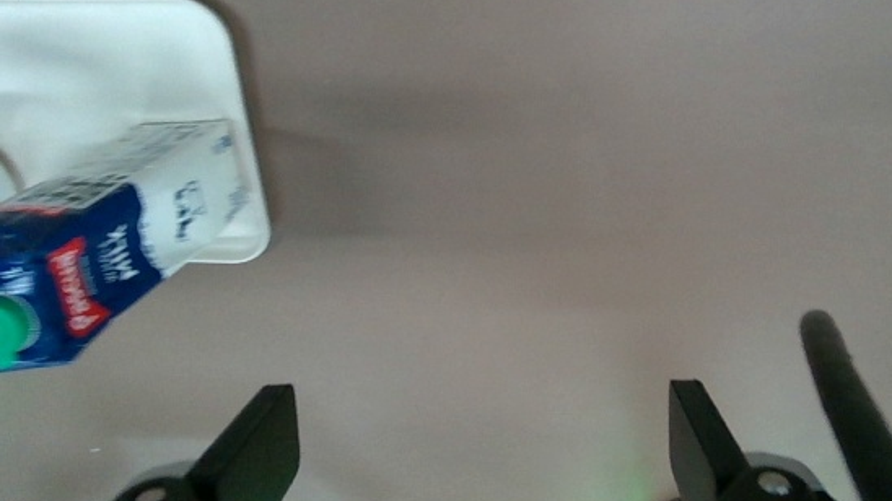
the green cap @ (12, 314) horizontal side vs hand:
left
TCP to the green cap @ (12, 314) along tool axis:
14 cm
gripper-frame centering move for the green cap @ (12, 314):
left by 24 cm, down by 3 cm
